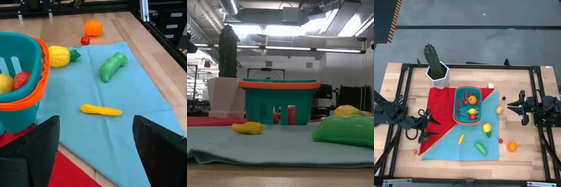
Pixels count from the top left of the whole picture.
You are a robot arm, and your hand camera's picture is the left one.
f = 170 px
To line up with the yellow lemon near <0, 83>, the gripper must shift left.
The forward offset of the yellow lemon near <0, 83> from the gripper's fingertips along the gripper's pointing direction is 17.9 centimetres.
